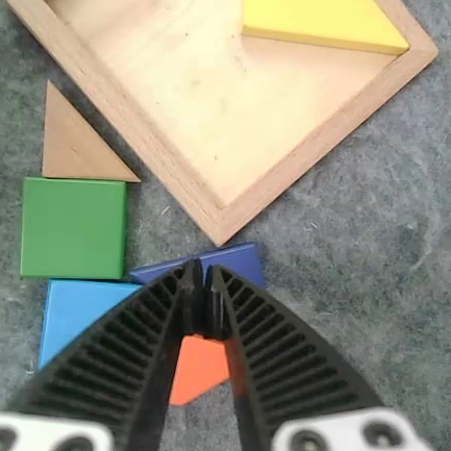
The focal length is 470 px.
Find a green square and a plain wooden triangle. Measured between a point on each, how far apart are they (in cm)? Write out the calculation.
Green square: pixel (72, 227), depth ≈ 17.8 cm
Plain wooden triangle: pixel (72, 149), depth ≈ 18.1 cm
Difference in the image plane ≈ 3.0 cm
Depth difference = 18.1 − 17.8 = 0.3 cm
Straight-line distance = √(difference in the image plane² + depth difference²) = √(3.0² + 0.3²) = 3.0 cm
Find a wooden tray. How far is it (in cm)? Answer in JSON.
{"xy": [105, 111], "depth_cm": 18.4}
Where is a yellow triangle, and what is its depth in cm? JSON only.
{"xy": [309, 3], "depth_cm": 19.7}
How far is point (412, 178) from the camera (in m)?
0.207
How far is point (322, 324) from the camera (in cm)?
19.8
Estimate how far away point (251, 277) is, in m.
0.186
